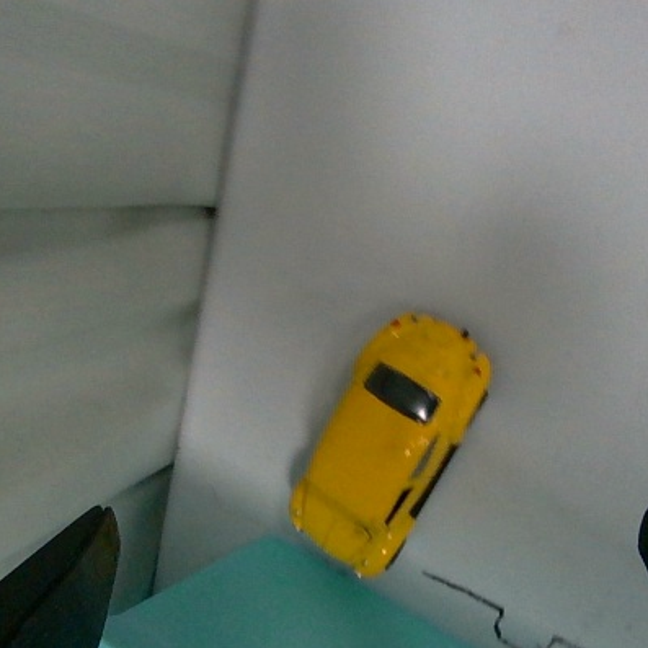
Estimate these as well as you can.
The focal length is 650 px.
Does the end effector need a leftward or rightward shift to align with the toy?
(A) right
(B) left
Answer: (A)
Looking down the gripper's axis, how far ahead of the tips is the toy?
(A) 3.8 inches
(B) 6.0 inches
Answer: (A)
